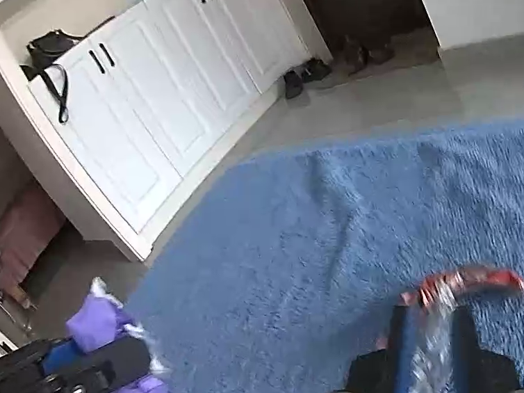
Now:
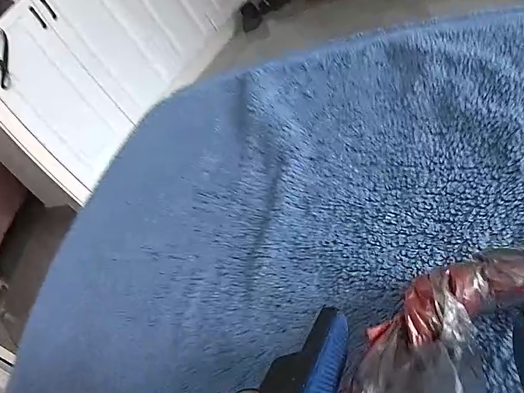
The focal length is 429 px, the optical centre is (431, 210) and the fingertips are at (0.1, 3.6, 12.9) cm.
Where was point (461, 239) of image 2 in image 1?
[454, 262]
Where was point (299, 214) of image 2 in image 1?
[360, 248]
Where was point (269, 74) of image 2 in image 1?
[334, 155]
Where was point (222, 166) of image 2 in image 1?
[303, 218]
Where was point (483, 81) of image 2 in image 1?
[476, 172]
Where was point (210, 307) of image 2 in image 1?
[298, 301]
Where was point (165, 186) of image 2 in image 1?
[255, 227]
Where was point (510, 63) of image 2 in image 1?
[494, 160]
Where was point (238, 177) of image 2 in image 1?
[316, 225]
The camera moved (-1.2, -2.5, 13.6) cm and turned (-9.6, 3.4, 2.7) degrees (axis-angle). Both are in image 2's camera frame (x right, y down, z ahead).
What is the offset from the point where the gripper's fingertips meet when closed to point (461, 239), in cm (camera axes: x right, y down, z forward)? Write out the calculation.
Match in image 1: (454, 262)
Lens distortion: small
Corrected for the turn = (454, 262) rotated by (9.6, -3.4, -2.7) degrees = (429, 189)
Disparity in y = 189 - 239 = -50 px
Pixels from centre = 189 - 210 = -21 px
Depth = (focal length × move down - pixels from centre × move ahead) / disparity = (429 × (-2.5) - (-21) × 13.6) / (-50) = (-1072.5 - (-285.6)) / (-50) = -786.9 / (-50) = 15.7 cm
Right of the camera = (x - centre x) × depth / focal length = (461 - 431) × 15.7 / 429 = 1.1 cm
Down from the camera = (y - centre y) × depth / focal length = (239 - 210) × 15.7 / 429 = 1.1 cm
From the fingertips = (right, down, depth) - fingertips = (1.1, 1.1, 15.7) - (0.1, 3.6, 12.9) = (1.0, -2.5, 2.8) cm
Would closing now pinch that exact spot? no
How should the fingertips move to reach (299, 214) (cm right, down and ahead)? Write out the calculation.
Match in image 1: (360, 248)
Lens distortion: too large to triangulate
Depth by eye ≈ 20.1 cm
Right of the camera ≈ -6.4 cm
Down from the camera ≈ 0.2 cm
From the fingertips = (right, down, depth) - fingertips = (-6.4, 0.2, 20.1) - (0.1, 3.6, 12.9) = (-6.5, -3.4, 7.2) cm
Would closing now pinch that exact spot? no
